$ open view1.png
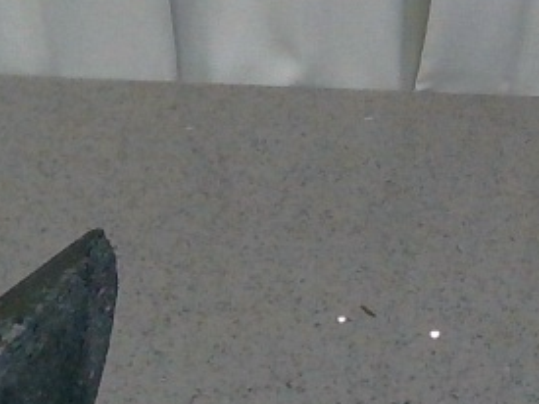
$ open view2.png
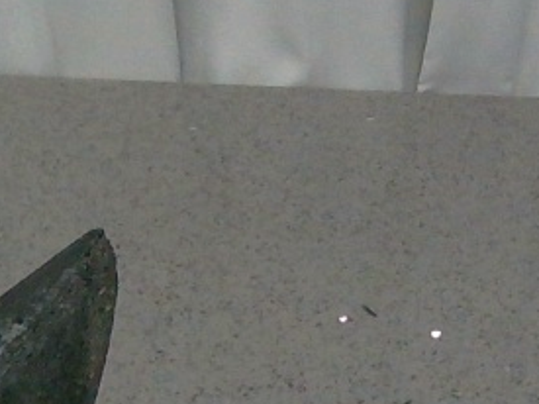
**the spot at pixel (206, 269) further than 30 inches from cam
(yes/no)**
No

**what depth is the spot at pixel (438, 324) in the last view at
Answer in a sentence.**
The range from the camera to the spot at pixel (438, 324) in the last view is 17.8 inches.

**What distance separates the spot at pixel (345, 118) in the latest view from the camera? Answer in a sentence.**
The spot at pixel (345, 118) in the latest view lies at roughly 24.4 inches from the camera.

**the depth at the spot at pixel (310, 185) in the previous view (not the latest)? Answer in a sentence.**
From where the picture was taken, the spot at pixel (310, 185) in the previous view (not the latest) is about 21.8 inches away.

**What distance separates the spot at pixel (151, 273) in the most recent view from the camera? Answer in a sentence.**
From where the picture was taken, the spot at pixel (151, 273) in the most recent view is about 19.5 inches away.

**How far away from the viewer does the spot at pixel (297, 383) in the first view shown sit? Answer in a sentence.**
The spot at pixel (297, 383) in the first view shown is at a depth of 16.8 inches.

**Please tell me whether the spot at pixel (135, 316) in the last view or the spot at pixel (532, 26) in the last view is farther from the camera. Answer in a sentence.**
Measured from the camera, the farther of the spot at pixel (135, 316) in the last view and the spot at pixel (532, 26) in the last view is the spot at pixel (532, 26) in the last view.

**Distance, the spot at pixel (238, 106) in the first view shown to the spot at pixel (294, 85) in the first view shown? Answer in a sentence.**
The 3D distance between the spot at pixel (238, 106) in the first view shown and the spot at pixel (294, 85) in the first view shown comes to 2.2 inches.

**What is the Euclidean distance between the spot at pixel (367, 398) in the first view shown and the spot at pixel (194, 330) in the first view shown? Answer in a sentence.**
The vector from the spot at pixel (367, 398) in the first view shown to the spot at pixel (194, 330) in the first view shown has a length of 4.1 inches.

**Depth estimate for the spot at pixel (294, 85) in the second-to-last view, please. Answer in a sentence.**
From the lens, the spot at pixel (294, 85) in the second-to-last view is about 25.9 inches away.

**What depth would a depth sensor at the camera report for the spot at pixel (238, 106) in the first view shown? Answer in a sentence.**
The spot at pixel (238, 106) in the first view shown has a depth from the camera of 25.0 inches.

